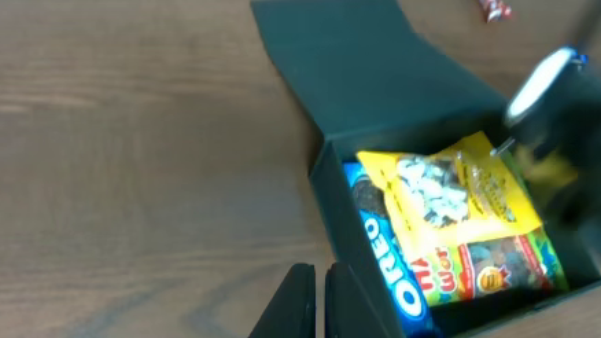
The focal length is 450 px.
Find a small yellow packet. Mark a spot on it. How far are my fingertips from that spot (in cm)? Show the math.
Where the fingertips would meet: pixel (312, 285), depth ≈ 9.5 cm
Small yellow packet: pixel (456, 197), depth ≈ 42.0 cm
Ahead = object depth - fingertip depth = 42.0 - 9.5 = 32.5 cm
Right of the fingertips ≈ 13.2 cm
Down from the fingertips ≈ 3.2 cm
Total distance = √(ahead² + right² + down²) = √(32.5² + 13.2² + 3.2²) = 35.2 cm
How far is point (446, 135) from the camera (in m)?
0.454
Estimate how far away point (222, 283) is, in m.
0.384
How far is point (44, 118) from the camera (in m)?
0.423
